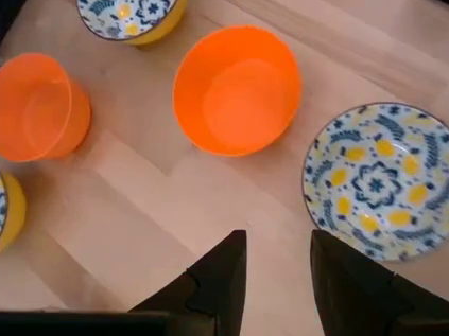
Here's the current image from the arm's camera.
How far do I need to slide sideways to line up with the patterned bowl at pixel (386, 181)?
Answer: Around 11.2 cm right.
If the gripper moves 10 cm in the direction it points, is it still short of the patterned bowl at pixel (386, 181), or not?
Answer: yep
